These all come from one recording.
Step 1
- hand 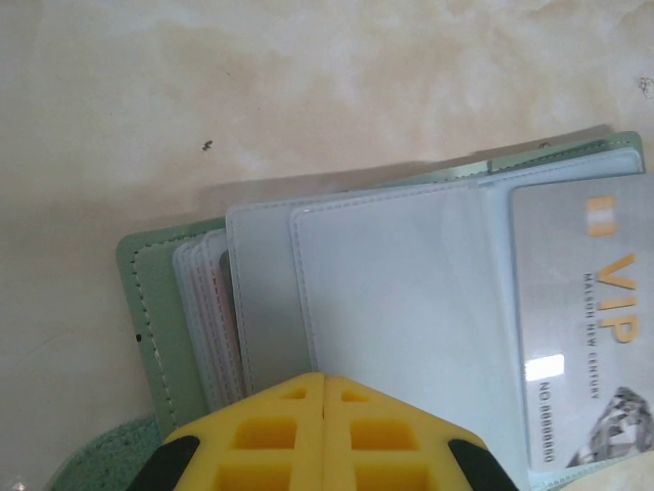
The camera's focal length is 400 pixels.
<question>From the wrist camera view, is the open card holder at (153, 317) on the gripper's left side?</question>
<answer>Yes.</answer>
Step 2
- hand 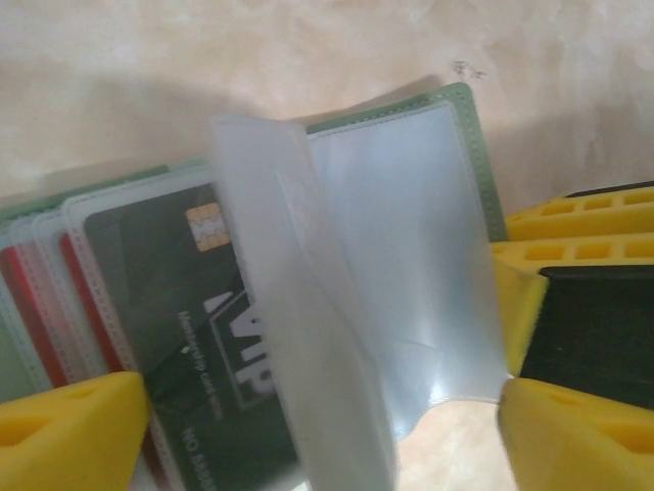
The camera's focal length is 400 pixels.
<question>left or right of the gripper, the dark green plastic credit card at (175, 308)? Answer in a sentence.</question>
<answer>To bring the tool in line with the dark green plastic credit card at (175, 308), nudge it left.</answer>
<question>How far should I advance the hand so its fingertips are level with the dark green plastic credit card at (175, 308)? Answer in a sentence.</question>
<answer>Along the gripper's pointing direction, the dark green plastic credit card at (175, 308) lies ahead of the fingertips by 0.6 inches.</answer>
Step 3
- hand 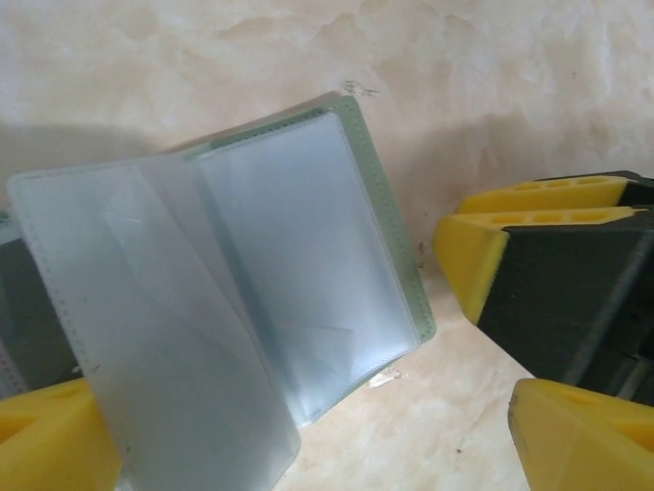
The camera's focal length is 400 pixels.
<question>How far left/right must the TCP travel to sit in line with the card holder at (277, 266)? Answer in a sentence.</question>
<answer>Measured left/right from the fingertips, the card holder at (277, 266) sits 0.6 inches left.</answer>
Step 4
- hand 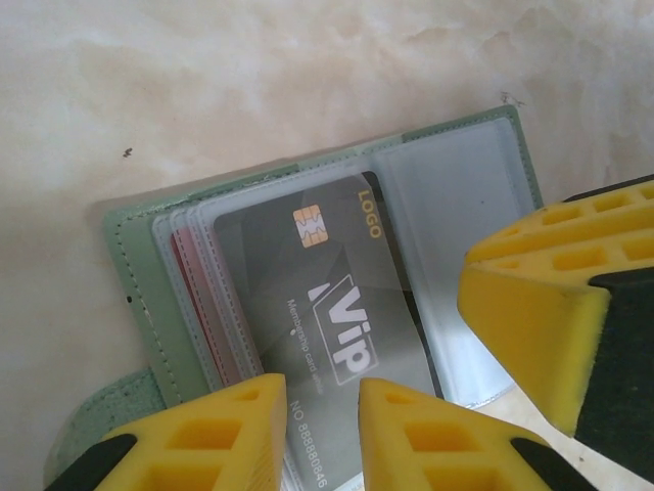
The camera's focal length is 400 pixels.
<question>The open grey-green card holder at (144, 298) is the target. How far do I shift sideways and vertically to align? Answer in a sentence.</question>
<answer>Centering the claw on the open grey-green card holder at (144, 298) means moving it 1.8 inches left and 0.6 inches up.</answer>
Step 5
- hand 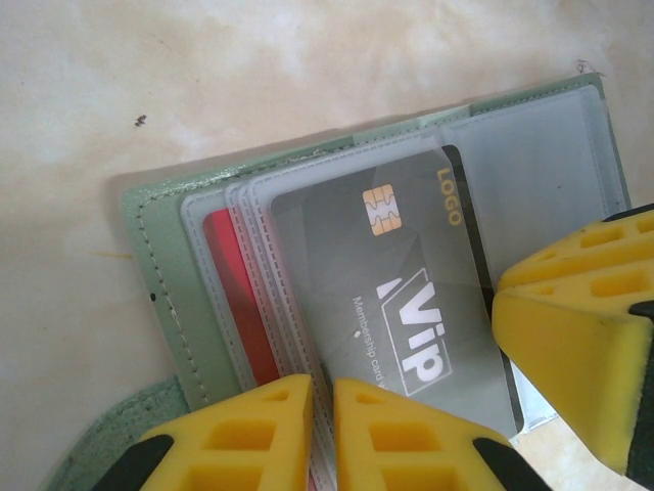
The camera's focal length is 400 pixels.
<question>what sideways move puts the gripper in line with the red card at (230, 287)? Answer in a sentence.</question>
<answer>Lining my fingers up with the red card at (230, 287) takes a sideways move of 0.8 inches left.</answer>
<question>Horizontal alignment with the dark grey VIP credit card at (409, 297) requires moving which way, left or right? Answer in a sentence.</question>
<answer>For alignment with the dark grey VIP credit card at (409, 297), the direction of travel is right.</answer>
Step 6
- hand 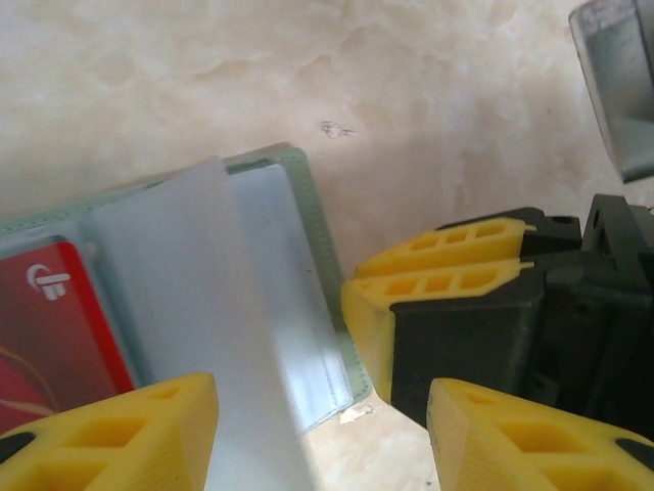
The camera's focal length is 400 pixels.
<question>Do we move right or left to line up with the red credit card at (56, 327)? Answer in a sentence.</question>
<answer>Relative to the end effector, the red credit card at (56, 327) falls on the left.</answer>
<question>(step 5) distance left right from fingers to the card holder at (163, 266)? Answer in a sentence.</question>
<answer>Relative to the jaws, the side-to-side position of the card holder at (163, 266) is 1.3 inches left.</answer>
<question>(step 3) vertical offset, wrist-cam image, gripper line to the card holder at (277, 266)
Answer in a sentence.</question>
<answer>The up/down move of the end effector in its own frame that lines it up with the card holder at (277, 266) is 0.3 inches up.</answer>
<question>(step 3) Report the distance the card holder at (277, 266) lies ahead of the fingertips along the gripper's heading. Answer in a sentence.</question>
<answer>Ignoring sideways offset, the card holder at (277, 266) is ahead of the fingertips along the gripper's pointing direction by 2.0 inches.</answer>
